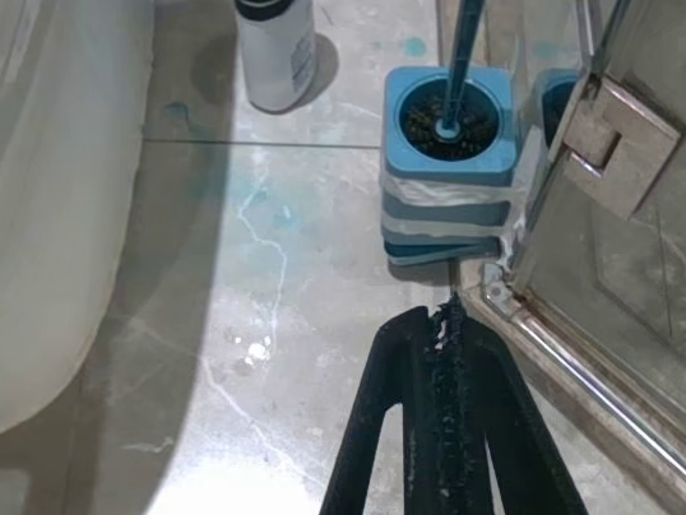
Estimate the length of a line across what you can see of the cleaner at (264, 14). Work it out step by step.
True span ≈ 6.7 cm
Edge pixels: (237, 16), (312, 13)
Span in the image = √((312 − 237)² + (16 − 13)²) = 75 px
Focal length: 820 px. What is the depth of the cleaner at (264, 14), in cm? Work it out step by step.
Depth = focal length × true span ÷ span in the image = 820 × 6.7 ÷ 75 = 73.3 cm
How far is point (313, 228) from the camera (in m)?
0.79
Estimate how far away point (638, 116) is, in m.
0.46
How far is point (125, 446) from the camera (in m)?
0.71
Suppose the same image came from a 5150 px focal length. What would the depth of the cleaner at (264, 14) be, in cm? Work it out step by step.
Depth = focal length × true span ÷ span in the image = 5150 × 6.7 ÷ 75 = 460.1 cm
